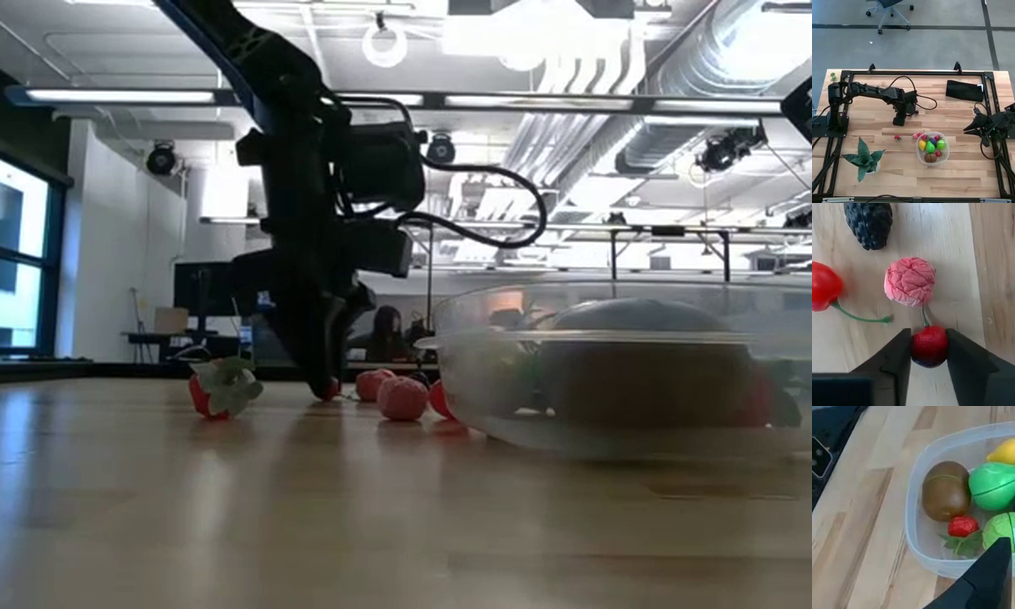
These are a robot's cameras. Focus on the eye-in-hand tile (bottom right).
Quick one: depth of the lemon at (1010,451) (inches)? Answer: About 11.7 inches
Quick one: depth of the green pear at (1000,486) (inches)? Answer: About 11.0 inches
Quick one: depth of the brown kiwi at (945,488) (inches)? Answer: About 12.2 inches
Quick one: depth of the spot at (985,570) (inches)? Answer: About 3.1 inches
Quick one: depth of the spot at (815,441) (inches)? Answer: About 18.0 inches
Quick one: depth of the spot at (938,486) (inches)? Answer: About 12.2 inches
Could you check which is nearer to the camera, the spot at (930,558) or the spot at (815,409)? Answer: The spot at (930,558)
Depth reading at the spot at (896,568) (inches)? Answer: About 13.4 inches
